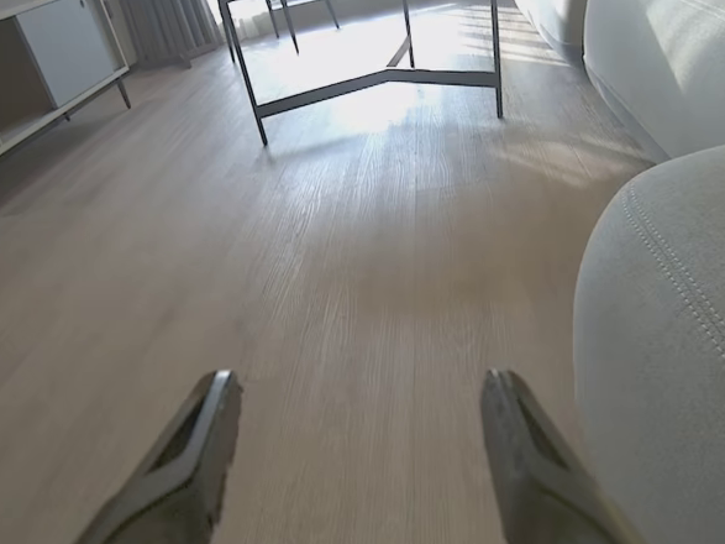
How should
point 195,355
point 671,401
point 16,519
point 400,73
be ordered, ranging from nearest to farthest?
point 671,401, point 16,519, point 195,355, point 400,73

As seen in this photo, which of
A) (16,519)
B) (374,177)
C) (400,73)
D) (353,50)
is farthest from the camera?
(353,50)

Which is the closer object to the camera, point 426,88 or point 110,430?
point 110,430

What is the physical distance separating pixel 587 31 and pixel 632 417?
1.276 m

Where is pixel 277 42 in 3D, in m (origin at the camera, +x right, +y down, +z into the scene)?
(-0.432, -1.159, 3.112)

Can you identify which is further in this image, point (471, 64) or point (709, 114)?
point (471, 64)

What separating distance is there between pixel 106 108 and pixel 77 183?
3.293 feet

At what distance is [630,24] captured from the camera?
3.680ft

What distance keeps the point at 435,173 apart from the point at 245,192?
0.491 meters

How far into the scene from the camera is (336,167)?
1.552 metres

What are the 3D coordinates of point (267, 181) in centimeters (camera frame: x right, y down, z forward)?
(-24.4, -23.2, 157.1)

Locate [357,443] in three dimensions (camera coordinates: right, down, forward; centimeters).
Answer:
(-0.6, 21.4, 75.6)

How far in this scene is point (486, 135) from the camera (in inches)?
59.17

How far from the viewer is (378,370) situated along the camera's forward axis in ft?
2.836

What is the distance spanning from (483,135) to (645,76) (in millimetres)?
492

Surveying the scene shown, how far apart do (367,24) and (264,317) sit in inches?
90.86

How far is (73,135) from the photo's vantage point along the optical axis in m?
2.487

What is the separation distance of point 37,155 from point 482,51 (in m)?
1.723

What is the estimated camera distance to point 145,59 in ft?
11.080

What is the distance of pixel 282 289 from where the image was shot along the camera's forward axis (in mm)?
1109

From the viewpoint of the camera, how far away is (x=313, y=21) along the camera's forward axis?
3245 millimetres

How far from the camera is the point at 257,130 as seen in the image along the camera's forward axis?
1975 mm

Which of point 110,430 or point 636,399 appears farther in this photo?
point 110,430
